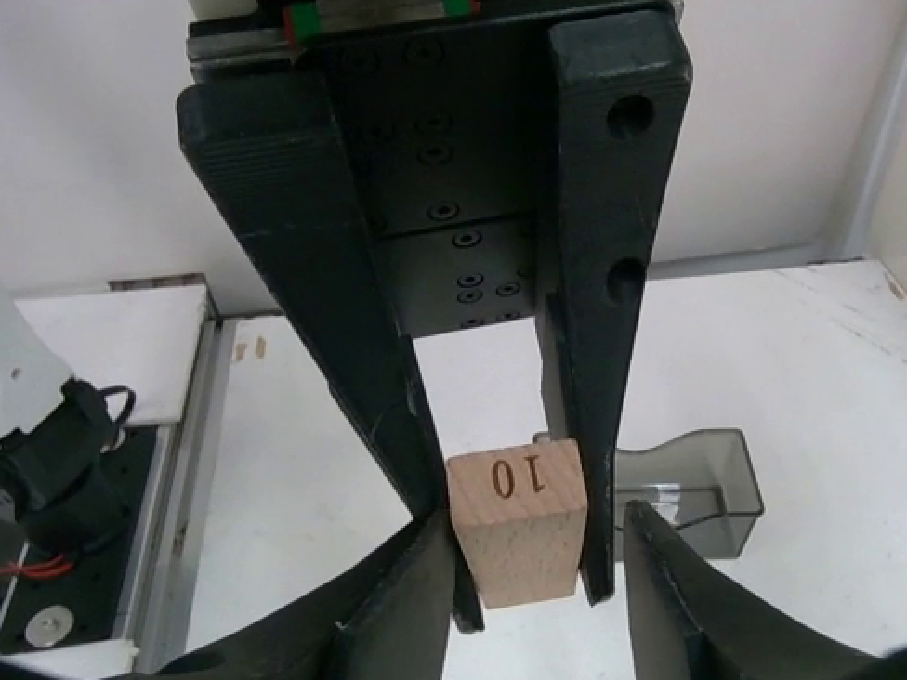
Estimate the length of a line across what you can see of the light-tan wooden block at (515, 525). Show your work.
Physical size: about 2.4 cm
Edge pixels: (458, 535), (586, 513)
Apparent size = sqrt((586 - 458)^2 + (535 - 513)^2) = 130 px
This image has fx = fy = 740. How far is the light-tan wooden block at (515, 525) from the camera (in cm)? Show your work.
Depth = focal length * physical size / apparent size = 740 * 2.4 / 130 = 13.7 cm
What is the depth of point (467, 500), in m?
0.134
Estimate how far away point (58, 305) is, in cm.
73.3
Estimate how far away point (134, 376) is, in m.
0.665
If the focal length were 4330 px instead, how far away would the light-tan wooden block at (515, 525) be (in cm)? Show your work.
Depth = focal length * physical size / apparent size = 4330 * 2.4 / 130 = 79.9 cm
